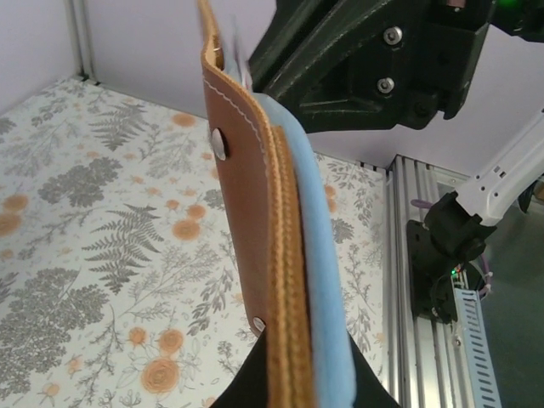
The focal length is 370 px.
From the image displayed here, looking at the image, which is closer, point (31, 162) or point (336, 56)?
point (336, 56)

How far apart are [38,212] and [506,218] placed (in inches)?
33.43

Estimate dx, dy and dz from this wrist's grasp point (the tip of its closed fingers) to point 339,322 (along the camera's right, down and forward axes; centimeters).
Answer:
(0.3, -1.3, -2.9)

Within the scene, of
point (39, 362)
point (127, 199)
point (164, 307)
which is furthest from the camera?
point (127, 199)

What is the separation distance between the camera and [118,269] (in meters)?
0.51

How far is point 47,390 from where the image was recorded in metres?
0.39

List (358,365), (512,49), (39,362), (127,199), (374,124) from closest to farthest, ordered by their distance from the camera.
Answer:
1. (358,365)
2. (374,124)
3. (39,362)
4. (127,199)
5. (512,49)

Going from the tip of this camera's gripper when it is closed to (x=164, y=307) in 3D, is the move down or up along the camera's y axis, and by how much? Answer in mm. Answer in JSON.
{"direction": "down", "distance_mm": 97}

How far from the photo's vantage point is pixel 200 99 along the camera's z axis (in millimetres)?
844

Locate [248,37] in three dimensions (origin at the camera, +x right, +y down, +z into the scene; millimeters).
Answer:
(-45, -328, 728)

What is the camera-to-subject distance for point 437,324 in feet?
1.74

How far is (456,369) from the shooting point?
0.48 metres

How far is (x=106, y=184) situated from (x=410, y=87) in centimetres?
54.9

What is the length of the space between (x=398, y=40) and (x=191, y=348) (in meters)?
0.42

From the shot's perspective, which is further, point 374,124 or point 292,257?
point 374,124

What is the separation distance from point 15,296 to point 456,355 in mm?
576

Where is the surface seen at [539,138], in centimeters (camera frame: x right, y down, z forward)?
(32.4, -8.0, 41.8)

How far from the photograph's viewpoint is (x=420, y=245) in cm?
60.8

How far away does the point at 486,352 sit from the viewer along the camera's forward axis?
0.51 meters

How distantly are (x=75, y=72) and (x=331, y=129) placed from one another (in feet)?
2.78

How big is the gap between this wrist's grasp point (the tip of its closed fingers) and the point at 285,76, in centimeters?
8.4

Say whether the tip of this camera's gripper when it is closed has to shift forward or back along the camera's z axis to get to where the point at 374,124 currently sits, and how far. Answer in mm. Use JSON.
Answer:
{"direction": "forward", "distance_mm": 67}

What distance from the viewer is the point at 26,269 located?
48.2 cm

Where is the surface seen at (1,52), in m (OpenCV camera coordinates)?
(-0.447, -0.251, 0.639)

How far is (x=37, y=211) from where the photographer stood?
1.790ft

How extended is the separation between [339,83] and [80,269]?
0.46m

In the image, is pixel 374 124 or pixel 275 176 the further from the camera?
pixel 374 124
